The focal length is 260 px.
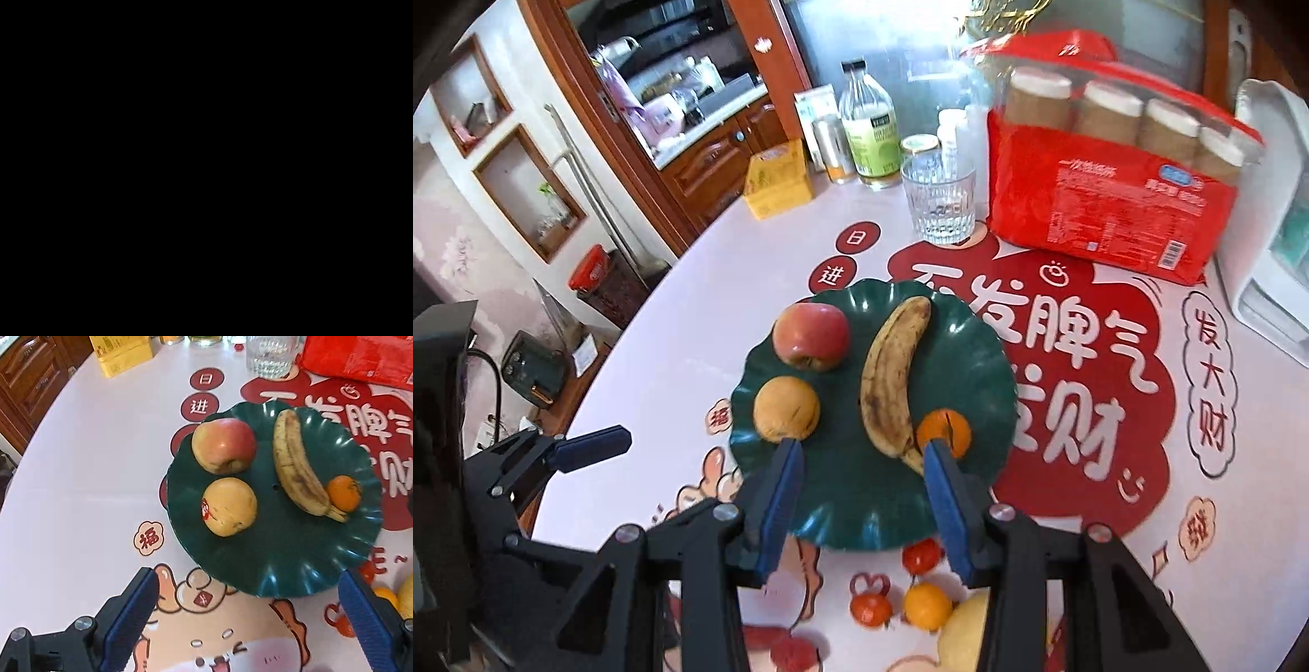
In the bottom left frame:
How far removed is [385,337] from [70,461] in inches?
19.97

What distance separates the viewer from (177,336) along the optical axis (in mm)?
429

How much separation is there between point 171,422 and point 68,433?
178 mm

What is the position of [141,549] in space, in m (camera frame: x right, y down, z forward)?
(-0.072, 0.049, 0.272)

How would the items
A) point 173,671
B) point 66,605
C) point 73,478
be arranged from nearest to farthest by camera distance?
point 173,671 → point 66,605 → point 73,478

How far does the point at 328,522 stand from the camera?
254 mm

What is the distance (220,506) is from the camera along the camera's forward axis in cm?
22.6

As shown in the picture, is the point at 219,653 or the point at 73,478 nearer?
the point at 219,653

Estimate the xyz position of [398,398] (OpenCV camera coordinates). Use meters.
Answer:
(0.337, -0.194, 0.338)

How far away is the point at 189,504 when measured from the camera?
0.268 metres

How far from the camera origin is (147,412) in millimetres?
360

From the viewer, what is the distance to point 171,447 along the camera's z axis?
0.326 meters

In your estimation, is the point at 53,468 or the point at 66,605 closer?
the point at 66,605

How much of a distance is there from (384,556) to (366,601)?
21.3cm

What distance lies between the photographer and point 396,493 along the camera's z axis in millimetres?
264

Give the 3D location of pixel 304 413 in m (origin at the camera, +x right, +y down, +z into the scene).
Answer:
(0.123, -0.117, 0.299)

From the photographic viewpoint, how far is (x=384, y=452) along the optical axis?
11.51 inches

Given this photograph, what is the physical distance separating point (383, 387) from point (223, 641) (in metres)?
0.480

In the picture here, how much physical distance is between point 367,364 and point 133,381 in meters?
0.396

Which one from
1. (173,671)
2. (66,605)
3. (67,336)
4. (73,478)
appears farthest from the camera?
(67,336)

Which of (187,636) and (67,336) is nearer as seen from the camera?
(187,636)

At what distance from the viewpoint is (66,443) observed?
35.7 cm

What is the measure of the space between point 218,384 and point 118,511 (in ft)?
0.795
